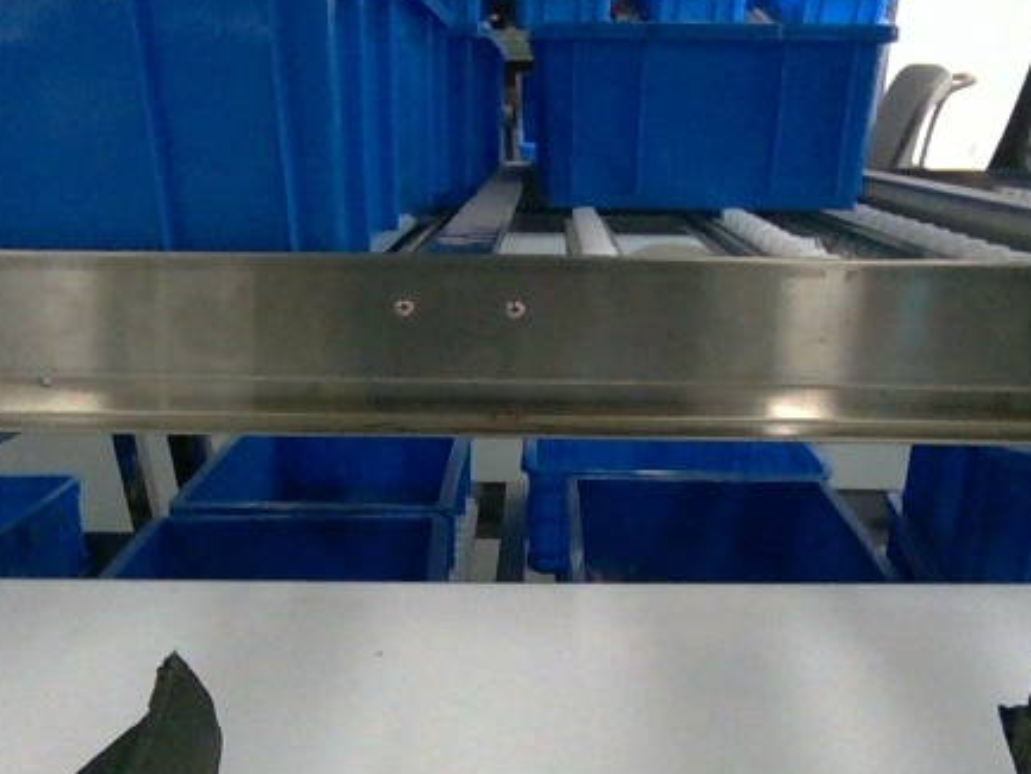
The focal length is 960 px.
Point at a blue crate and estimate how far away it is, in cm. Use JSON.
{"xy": [661, 117], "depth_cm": 92.4}
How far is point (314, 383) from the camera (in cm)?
51.0
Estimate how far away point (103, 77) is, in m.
0.457
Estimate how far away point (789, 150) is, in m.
0.939
